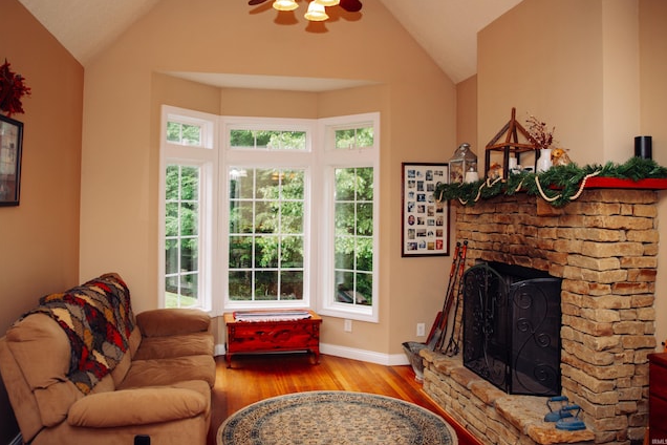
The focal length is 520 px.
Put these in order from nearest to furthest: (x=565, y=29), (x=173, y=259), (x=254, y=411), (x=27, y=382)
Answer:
(x=27, y=382) → (x=565, y=29) → (x=254, y=411) → (x=173, y=259)

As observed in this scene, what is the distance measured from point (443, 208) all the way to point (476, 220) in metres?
1.16

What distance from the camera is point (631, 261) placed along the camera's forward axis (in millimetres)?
2856

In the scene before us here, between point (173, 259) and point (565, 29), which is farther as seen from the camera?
point (173, 259)

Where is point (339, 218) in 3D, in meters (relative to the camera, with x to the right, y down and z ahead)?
(0.06, -0.04, 5.48)

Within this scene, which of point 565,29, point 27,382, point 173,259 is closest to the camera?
point 27,382

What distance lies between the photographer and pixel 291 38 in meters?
4.88

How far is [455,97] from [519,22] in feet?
4.99

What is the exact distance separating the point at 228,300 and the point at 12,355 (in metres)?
3.04

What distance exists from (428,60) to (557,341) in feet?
10.1

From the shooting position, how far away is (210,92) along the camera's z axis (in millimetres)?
5194

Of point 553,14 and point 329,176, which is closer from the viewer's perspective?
point 553,14

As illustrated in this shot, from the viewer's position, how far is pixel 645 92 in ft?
9.59

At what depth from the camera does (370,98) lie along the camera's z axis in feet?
16.9

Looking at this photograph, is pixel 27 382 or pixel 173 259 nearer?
pixel 27 382

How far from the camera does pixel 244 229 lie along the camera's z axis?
5.47 metres

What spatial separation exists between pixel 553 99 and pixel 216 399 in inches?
128

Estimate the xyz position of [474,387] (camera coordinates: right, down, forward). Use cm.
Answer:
(92, 108, 341)

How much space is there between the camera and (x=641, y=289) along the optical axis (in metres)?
2.88

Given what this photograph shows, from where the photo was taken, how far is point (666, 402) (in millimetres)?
2458

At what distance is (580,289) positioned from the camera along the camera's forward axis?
2.91 metres

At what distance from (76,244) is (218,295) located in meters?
1.47

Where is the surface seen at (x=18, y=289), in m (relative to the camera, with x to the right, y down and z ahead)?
(-1.95, 0.41, 3.22)
